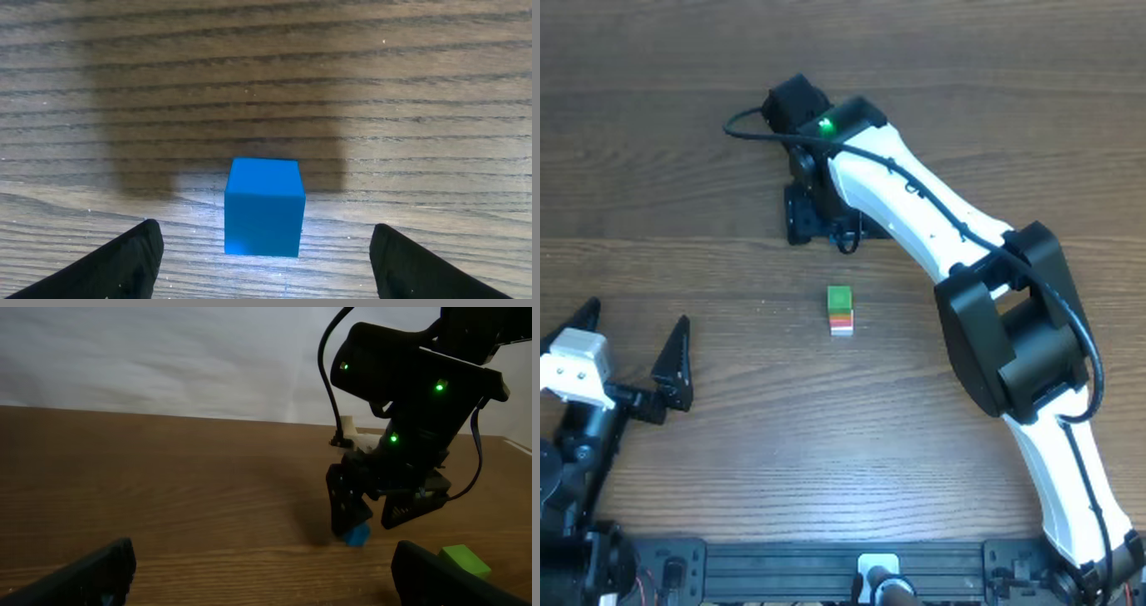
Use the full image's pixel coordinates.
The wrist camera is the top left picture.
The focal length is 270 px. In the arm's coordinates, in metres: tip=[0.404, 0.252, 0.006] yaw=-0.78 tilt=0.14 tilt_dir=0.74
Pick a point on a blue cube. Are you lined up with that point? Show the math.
Blue cube: pixel (264, 208)
Going straight down, the gripper lands at: (265, 235)
Error right in the image ≈ -0.001 m
Error up in the image ≈ 0.015 m
Image right, in the arm's axes = (cos(yaw), sin(yaw)) = (cos(-0.78), sin(-0.78)) = (0.711, -0.703)
Image up, in the arm's axes = (-sin(yaw), cos(yaw)) = (0.703, 0.711)
Move = error right * image right + error up * image up = -0.001 * (0.711, -0.703) + 0.015 * (0.703, 0.711) = (0.010, 0.011) m
Target = tip + move = (0.404, 0.252) + (0.010, 0.011) = (0.414, 0.263) m
Length of the move = sqrt(0.010^2 + 0.011^2) = 0.015 m
Lined up (within 0.02 m)? 0.015 < 0.02, so yes
